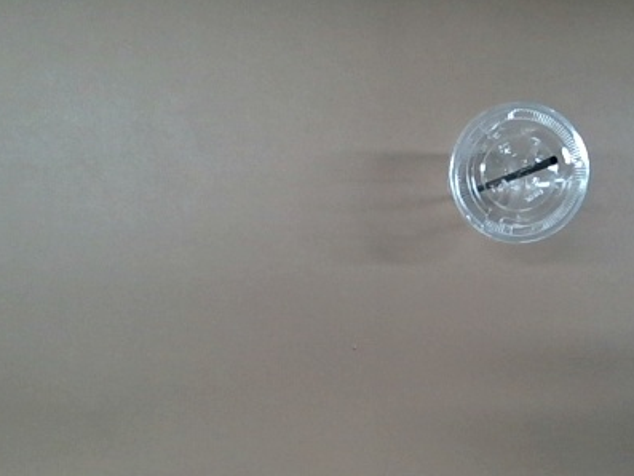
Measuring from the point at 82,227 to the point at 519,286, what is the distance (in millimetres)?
417

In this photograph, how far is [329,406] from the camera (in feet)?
1.93

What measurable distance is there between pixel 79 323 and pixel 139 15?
0.966 feet

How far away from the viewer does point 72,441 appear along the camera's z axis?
614 mm

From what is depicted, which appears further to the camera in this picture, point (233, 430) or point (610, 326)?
point (233, 430)

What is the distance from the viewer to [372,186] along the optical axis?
57.7cm

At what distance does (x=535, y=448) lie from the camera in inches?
22.48

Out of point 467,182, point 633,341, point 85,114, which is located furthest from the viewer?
point 85,114

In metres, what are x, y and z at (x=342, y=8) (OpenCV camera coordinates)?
(0.024, -0.208, 0.574)

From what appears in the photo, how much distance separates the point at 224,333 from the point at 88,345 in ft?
0.44

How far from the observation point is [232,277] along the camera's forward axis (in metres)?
0.59

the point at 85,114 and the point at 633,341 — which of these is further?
the point at 85,114

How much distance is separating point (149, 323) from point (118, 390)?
73mm

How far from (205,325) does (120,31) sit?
0.28 m

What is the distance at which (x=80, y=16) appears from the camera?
0.60 meters

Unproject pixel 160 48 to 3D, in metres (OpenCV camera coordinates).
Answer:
(-0.143, -0.173, 0.592)

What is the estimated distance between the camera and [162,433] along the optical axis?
0.60 meters

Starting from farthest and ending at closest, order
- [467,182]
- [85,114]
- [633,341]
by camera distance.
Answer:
[85,114], [633,341], [467,182]

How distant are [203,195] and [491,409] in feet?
1.12

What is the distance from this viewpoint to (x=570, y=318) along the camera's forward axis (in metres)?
0.56

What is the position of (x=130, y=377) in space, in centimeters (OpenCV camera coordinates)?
(-18.0, 13.6, 60.6)

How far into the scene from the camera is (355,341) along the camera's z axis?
1.915 ft
